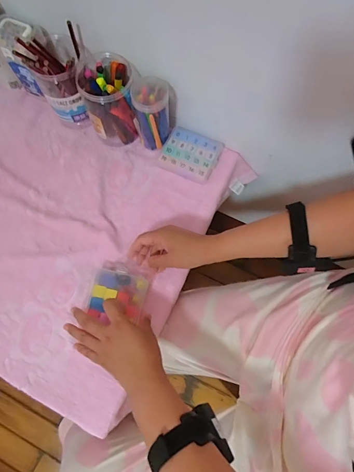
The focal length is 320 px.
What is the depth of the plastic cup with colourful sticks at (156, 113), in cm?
61.0
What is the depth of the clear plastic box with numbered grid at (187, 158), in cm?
64.5
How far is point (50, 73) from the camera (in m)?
0.566
